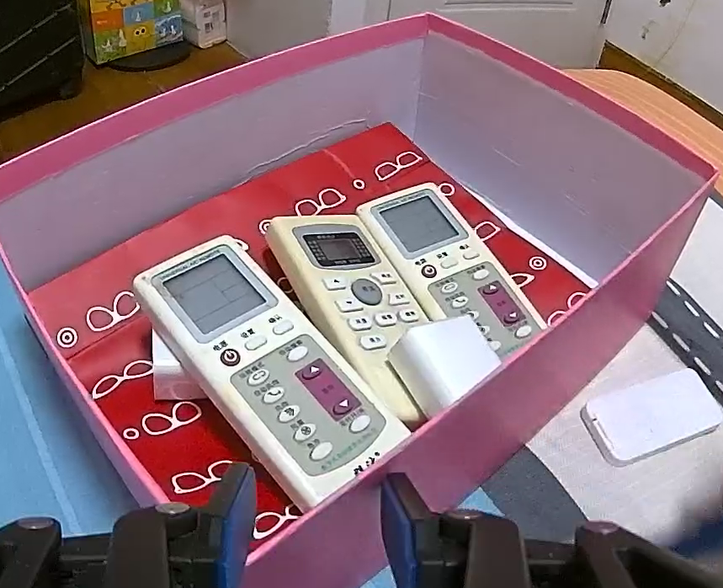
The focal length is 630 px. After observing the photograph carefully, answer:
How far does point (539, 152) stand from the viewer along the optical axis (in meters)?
0.362

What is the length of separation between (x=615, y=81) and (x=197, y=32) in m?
1.283

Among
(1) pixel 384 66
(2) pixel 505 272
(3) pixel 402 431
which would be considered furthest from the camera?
(1) pixel 384 66

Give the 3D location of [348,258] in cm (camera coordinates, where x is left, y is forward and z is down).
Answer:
(0.6, 30.8, -1.8)

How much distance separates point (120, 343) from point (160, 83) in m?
1.373

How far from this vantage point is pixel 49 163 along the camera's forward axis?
0.249 m

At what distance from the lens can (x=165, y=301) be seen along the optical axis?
0.826ft

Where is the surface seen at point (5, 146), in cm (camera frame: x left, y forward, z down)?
(77.9, 120.7, -34.3)

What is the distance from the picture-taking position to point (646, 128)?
299mm

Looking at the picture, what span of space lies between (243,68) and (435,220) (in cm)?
12.9

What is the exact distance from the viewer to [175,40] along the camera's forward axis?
1.592 metres

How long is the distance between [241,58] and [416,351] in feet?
5.038

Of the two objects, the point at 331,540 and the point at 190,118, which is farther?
the point at 190,118

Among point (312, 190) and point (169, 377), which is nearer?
point (169, 377)

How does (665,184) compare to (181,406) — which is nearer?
(181,406)

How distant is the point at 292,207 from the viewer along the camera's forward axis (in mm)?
340

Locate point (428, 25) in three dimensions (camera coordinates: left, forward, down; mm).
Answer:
(-45, 375, -171)

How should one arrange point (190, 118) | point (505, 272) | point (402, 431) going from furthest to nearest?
point (505, 272) > point (190, 118) > point (402, 431)

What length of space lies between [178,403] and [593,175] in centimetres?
25.3

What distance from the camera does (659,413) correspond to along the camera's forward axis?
305mm

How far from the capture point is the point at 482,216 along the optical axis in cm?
36.6

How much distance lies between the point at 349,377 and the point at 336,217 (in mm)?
105

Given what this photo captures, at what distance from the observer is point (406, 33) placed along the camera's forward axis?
366mm
